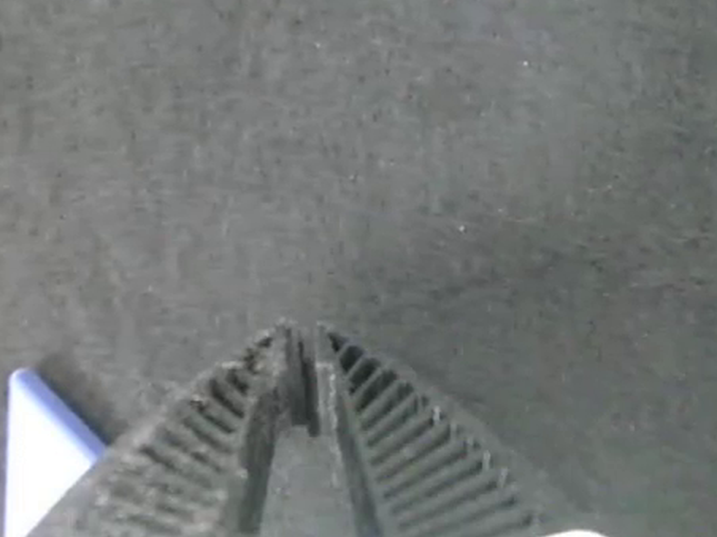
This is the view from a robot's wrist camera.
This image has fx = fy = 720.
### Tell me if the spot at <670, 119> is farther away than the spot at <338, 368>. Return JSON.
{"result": true}

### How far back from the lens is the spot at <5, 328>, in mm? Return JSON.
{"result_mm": 141}

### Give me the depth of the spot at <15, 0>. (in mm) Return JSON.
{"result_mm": 138}

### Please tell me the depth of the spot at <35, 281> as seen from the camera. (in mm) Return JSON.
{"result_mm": 141}

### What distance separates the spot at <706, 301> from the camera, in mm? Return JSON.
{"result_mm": 147}

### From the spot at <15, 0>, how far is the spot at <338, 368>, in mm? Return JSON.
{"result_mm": 95}

